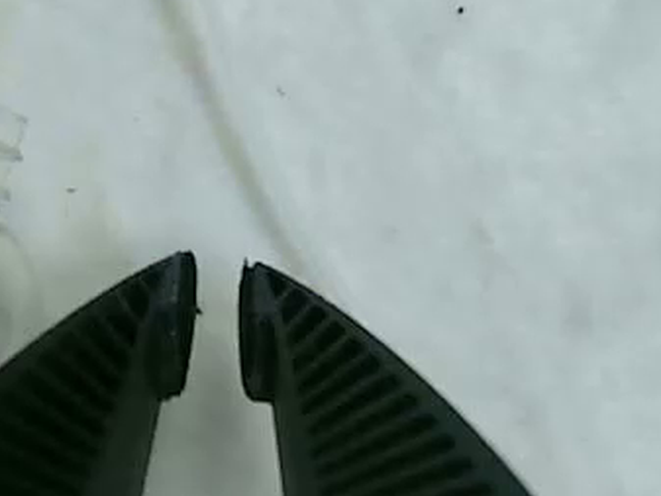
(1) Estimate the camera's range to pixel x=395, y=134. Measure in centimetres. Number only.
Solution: 16.1
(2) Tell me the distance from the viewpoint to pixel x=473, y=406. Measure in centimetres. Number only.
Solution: 15.8
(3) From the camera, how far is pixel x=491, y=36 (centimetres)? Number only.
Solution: 16.2
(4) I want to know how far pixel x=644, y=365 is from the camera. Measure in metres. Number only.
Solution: 0.159
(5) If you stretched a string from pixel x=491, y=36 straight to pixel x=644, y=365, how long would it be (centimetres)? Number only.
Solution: 6.4
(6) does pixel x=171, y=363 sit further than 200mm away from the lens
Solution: No.
